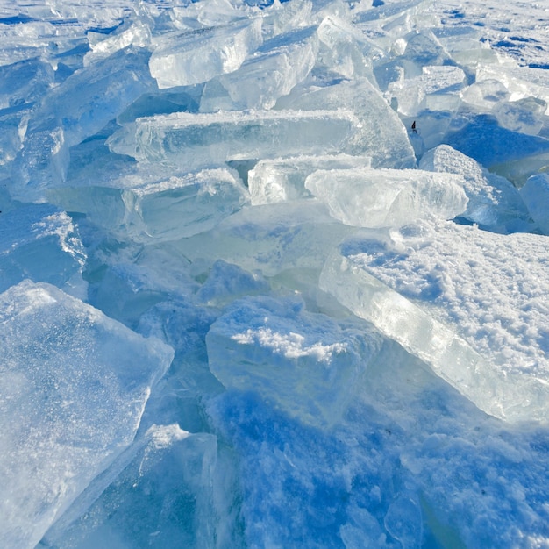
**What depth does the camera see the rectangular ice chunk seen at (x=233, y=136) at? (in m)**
Depth: 2.484 meters.

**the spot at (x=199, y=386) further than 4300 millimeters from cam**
no

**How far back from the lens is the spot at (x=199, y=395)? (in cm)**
It's roughly 199.4 centimeters from the lens.

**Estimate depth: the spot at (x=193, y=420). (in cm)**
Roughly 196.4 centimeters from the viewpoint.

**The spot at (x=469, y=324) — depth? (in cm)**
187.9 centimeters or so.

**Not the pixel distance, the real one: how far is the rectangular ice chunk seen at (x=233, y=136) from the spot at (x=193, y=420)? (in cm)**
Roughly 100.2 centimeters in a straight line.

